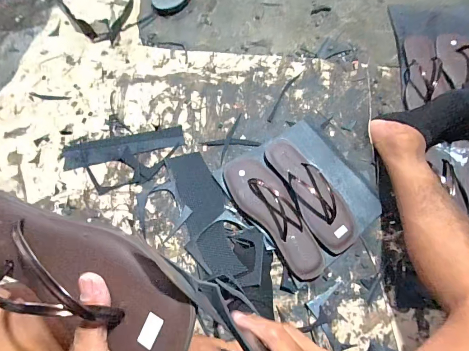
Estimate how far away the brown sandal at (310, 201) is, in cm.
59.0
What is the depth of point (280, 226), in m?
0.562
